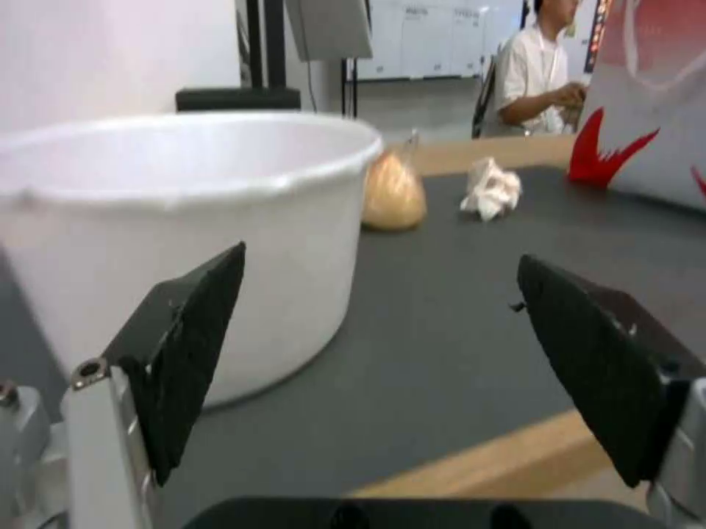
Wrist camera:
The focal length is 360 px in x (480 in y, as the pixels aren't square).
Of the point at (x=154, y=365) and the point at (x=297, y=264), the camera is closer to the point at (x=154, y=365).
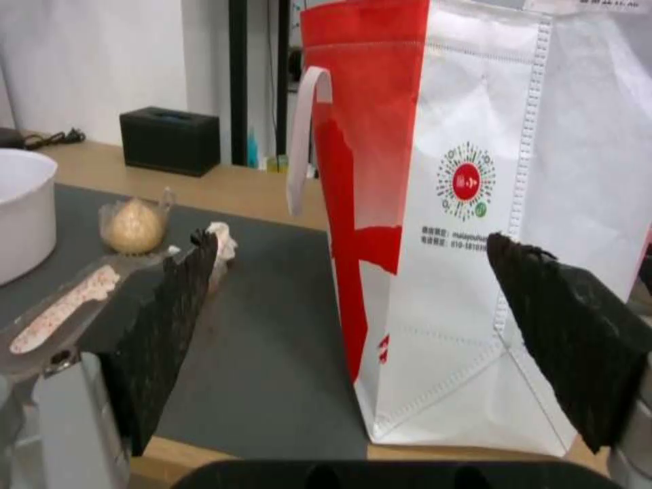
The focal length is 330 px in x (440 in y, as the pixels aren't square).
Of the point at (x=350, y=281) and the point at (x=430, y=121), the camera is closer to the point at (x=430, y=121).
